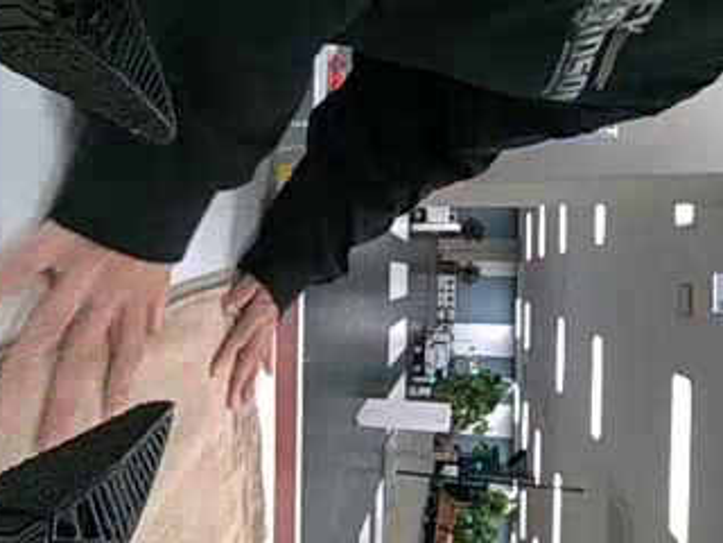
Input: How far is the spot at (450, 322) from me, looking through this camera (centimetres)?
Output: 979.4 cm.
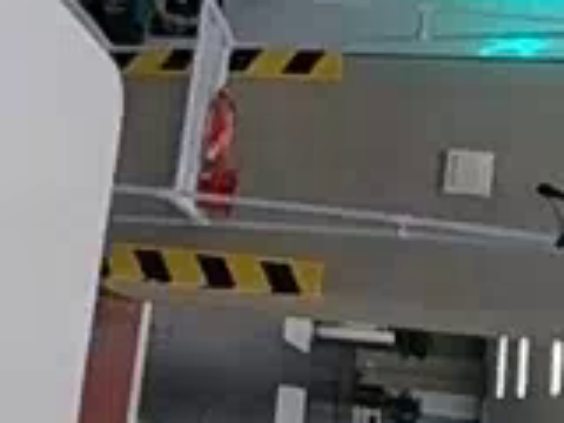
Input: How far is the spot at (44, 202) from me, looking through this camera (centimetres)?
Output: 47.8 cm.
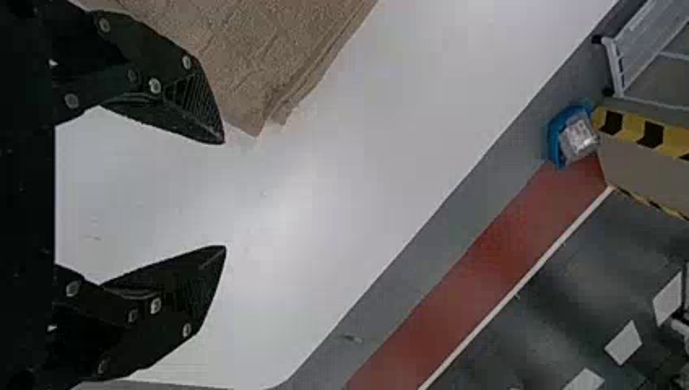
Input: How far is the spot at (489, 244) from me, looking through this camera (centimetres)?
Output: 214.5 cm.
